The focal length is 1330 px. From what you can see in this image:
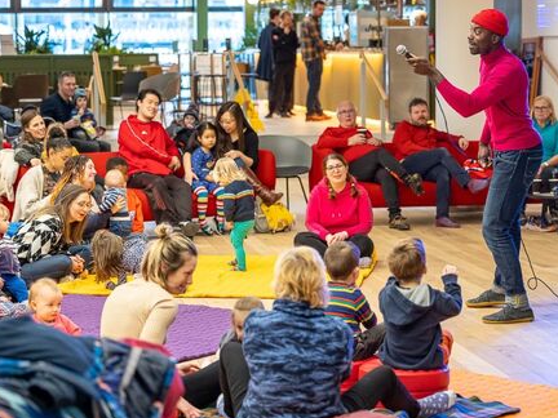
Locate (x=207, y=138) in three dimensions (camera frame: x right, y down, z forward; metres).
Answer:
(-0.58, -0.57, 10.70)

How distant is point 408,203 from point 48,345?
27.3 ft

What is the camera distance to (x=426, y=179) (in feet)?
36.0

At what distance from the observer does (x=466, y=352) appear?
6.53 m

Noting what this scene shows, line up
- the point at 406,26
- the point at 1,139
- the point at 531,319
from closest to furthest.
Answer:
the point at 531,319 → the point at 1,139 → the point at 406,26

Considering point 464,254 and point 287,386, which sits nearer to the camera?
point 287,386

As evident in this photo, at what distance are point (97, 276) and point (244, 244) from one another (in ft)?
6.64

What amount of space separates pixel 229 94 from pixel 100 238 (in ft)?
32.6

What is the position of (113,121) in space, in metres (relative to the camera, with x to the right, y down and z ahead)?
(-2.54, -1.33, 20.40)

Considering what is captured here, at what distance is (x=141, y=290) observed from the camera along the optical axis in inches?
191

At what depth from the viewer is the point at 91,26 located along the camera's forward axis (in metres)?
32.8

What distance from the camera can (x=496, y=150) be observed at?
708 cm

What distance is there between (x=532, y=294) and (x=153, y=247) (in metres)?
3.79

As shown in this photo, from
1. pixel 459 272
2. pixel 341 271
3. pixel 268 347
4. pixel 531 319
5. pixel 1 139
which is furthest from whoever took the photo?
pixel 1 139

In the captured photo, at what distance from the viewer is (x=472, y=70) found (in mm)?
15635

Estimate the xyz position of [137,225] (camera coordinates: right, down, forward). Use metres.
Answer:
(-1.01, 0.12, 9.56)

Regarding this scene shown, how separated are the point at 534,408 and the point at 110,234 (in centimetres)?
346

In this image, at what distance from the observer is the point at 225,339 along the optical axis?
517 cm

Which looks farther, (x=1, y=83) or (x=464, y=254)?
(x=1, y=83)

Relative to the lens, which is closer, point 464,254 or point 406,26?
point 464,254

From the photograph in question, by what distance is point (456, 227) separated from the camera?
35.4 ft

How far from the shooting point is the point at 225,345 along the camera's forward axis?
16.5ft

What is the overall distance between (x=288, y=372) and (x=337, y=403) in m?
0.23
